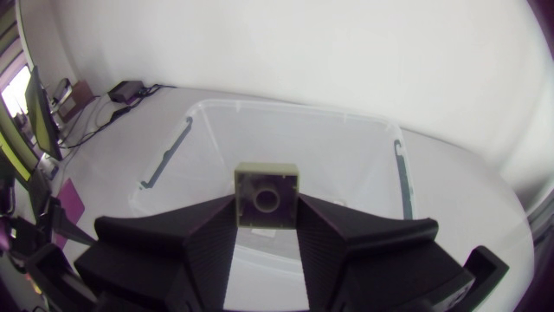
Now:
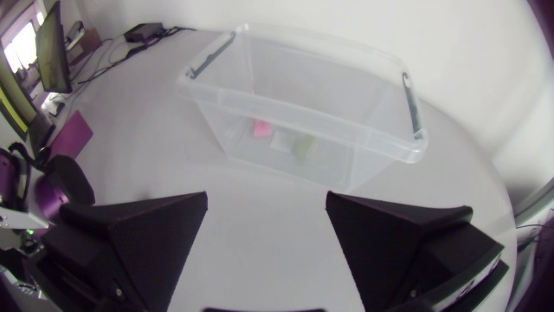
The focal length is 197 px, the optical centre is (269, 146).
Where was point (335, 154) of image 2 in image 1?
hidden
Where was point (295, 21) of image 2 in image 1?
[272, 69]
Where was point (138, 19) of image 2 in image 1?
[121, 75]
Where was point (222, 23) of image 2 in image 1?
[199, 79]
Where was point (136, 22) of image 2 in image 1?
[119, 78]
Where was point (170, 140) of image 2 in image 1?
hidden
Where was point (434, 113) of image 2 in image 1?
[435, 146]
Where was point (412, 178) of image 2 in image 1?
hidden
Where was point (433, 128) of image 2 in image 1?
[436, 166]
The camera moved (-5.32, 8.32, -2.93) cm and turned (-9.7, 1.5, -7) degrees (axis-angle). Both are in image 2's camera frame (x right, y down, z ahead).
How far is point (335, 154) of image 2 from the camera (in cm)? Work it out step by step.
Match in image 1: hidden, so can't triangulate
Estimated depth ~ 34.9 cm
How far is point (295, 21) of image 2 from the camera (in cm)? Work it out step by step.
Match in image 1: (272, 69)
Lens distortion: too large to triangulate
Estimated depth ~ 50.7 cm
